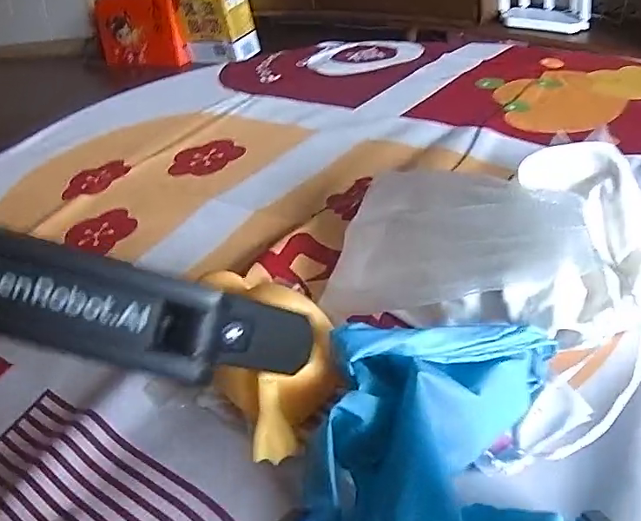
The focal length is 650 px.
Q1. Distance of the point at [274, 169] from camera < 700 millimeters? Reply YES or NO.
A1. YES

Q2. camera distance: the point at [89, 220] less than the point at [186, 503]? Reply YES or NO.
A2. NO

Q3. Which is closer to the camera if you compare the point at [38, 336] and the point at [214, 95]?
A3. the point at [38, 336]

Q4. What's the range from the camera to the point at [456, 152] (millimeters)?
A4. 382 millimeters

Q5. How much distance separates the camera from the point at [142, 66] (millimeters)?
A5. 2305 millimeters

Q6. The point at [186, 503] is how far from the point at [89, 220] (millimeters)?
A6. 237 millimeters

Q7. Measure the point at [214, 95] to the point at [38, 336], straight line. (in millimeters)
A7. 448 millimeters

